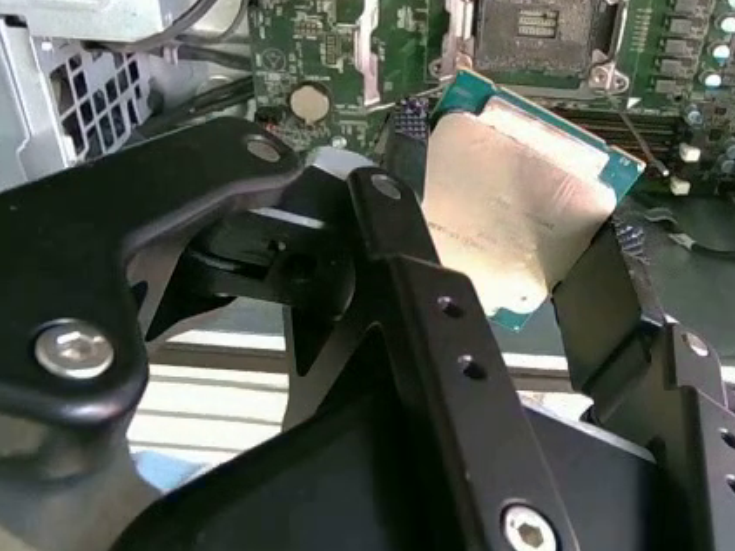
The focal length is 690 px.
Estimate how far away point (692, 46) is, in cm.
34.3
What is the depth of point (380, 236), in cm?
9.7
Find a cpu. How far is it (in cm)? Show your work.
Position in the image: (507, 210)
Edges: (427, 152), (582, 250)
Size in the image = sqrt((582 - 427)^2 + (250 - 152)^2) = 183 px
Real size ≈ 4.1 cm
Distance from the camera = focal length * real size / size in the image = 690 * 4.1 / 183 = 15.5 cm
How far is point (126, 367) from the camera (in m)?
0.064
